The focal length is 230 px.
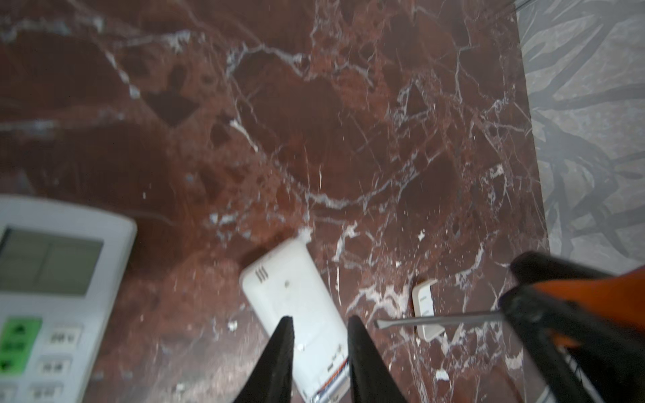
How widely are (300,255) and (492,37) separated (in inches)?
20.44

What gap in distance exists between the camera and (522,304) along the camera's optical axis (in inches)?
3.50

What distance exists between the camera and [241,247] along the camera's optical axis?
6.70 inches

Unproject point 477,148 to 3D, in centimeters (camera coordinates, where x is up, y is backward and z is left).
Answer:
(7.6, -35.6, -24.6)

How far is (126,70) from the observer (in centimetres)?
14.3

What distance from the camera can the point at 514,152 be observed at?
42.4 centimetres

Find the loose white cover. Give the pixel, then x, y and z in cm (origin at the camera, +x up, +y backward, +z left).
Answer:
(422, 300), at (-10.6, -25.7, -11.6)

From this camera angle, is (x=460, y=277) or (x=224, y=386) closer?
(x=224, y=386)

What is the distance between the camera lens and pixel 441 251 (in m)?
0.289

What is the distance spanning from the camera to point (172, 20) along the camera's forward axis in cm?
15.8

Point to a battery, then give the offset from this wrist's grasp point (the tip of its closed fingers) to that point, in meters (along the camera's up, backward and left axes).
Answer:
[332, 382], offset (-0.087, -0.090, -0.010)

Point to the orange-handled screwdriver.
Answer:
(464, 316)

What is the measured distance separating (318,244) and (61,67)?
195 millimetres

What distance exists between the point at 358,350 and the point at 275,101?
179mm

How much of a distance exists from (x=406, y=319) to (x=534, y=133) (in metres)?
0.549

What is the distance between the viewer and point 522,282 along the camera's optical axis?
0.339 ft

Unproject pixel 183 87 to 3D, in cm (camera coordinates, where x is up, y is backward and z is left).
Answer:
(7.4, -15.8, 9.6)

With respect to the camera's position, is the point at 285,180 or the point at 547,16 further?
the point at 547,16

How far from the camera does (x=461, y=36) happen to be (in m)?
0.357

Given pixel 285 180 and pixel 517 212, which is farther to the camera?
pixel 517 212

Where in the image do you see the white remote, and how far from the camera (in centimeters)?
(293,289), 17.1 centimeters
